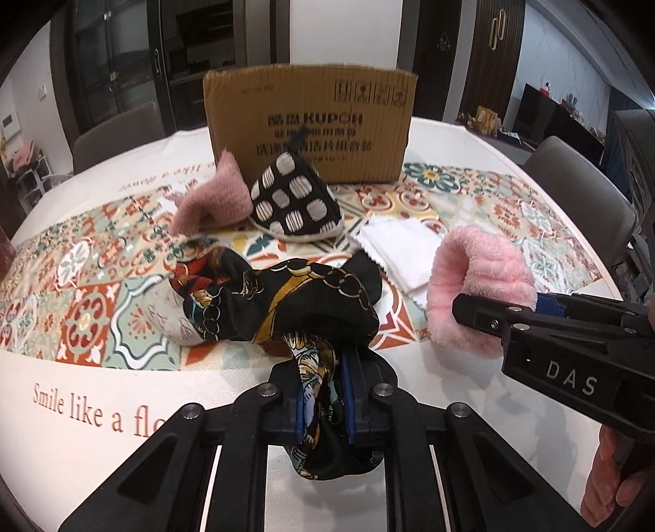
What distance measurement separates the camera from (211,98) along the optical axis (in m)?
0.188

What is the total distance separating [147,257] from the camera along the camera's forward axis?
226mm

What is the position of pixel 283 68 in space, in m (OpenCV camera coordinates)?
(-0.039, -0.203, 0.178)

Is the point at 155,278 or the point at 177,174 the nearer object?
the point at 155,278

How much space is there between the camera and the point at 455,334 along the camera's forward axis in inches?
5.47

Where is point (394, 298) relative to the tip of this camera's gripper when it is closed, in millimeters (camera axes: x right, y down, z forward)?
(58, -18, 74)

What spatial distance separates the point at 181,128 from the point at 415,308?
11.973 ft

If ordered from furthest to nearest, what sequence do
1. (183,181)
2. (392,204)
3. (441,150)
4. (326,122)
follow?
(441,150) > (183,181) > (392,204) > (326,122)

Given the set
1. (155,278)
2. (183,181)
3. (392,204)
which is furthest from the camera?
(183,181)

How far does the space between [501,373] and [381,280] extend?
13.3 cm

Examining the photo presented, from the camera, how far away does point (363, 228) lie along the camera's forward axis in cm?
23.1

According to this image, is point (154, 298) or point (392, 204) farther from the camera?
point (392, 204)

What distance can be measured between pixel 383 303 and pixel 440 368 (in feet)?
0.232

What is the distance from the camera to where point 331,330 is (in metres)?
0.098

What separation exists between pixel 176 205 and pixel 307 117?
0.659 feet

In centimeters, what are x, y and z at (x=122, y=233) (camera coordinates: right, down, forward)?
(-26.8, -5.9, 25.1)

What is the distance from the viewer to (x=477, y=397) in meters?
0.149

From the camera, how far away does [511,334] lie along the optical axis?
0.068 m

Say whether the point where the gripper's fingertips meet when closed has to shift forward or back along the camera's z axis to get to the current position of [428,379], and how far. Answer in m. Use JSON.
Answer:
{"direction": "forward", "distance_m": 0.030}

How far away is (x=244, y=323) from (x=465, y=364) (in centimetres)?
16.5

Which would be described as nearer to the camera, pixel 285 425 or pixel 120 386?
pixel 285 425

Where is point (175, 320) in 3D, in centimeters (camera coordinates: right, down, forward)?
(-10.6, 3.0, 15.4)

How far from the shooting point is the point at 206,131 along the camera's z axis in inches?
18.82

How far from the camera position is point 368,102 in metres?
0.217

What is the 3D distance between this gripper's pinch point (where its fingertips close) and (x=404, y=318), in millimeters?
88

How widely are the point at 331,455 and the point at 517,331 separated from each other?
0.080m

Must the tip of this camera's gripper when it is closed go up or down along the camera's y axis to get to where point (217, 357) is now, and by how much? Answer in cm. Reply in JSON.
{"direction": "down", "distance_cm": 2.4}
